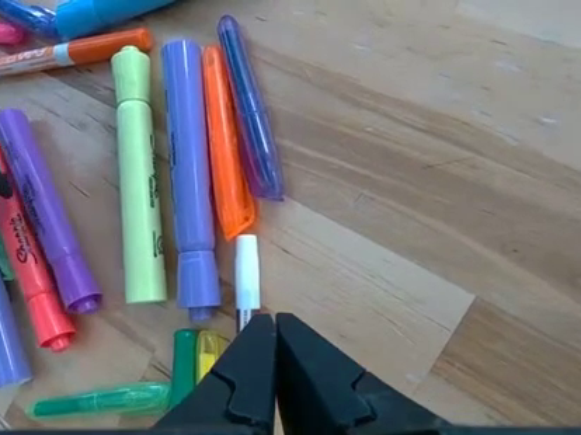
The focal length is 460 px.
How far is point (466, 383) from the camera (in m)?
0.158
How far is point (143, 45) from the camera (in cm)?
21.9
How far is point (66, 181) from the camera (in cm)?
24.0
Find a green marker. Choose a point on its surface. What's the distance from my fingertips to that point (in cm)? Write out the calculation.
Where the fingertips would meet: at (278, 330), depth ≈ 10.9 cm
Green marker: at (139, 198), depth ≈ 20.1 cm
Forward = object depth - fingertip depth = 20.1 - 10.9 = 9.2 cm
Right of the fingertips ≈ -5.2 cm
Down from the fingertips ≈ -4.3 cm
Straight-line distance = √(forward² + right² + down²) = √(9.2² + (-5.2)² + (-4.3)²) = 11.4 cm
